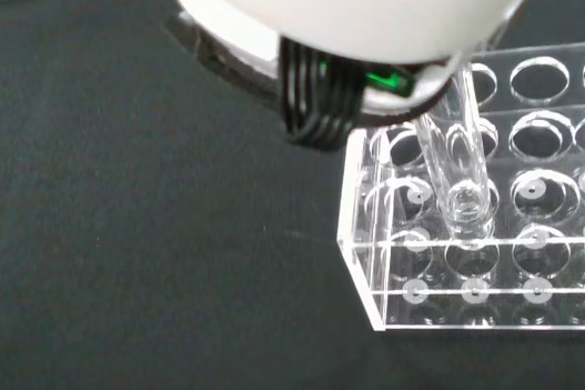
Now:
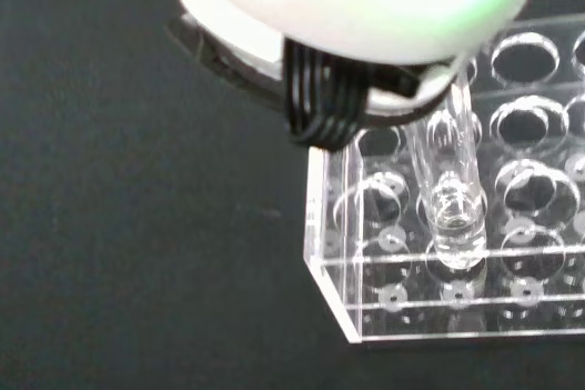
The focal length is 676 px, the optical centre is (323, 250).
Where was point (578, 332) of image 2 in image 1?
out of view
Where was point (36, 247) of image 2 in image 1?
[80, 261]
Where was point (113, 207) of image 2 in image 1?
[152, 224]
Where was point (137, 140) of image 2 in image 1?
[174, 165]
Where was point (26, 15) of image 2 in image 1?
[74, 57]
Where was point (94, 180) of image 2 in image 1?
[135, 201]
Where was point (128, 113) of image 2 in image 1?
[166, 142]
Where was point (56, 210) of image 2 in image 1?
[99, 228]
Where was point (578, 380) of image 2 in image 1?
out of view
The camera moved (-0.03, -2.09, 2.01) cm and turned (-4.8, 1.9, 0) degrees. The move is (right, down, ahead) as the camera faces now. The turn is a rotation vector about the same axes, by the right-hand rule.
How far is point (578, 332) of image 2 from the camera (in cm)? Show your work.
Same point in image 1: out of view, so can't triangulate
Estimated depth ≈ 23.9 cm
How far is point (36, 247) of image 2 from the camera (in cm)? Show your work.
Same point in image 1: (80, 261)
Lens distortion: small
Corrected for the turn = (80, 261) rotated by (4.8, -1.9, 0) degrees = (54, 204)
Disparity in y = 204 - 247 = -43 px
Pixels from centre = 204 - 250 = -46 px
Depth = (focal length * move down - pixels from centre * move ahead) / disparity = (676 * (-2.09) - (-46) * 2.01) / (-43) = (-1412.84 - (-92.46)) / (-43) = -1320.38 / (-43) = 30.7 cm
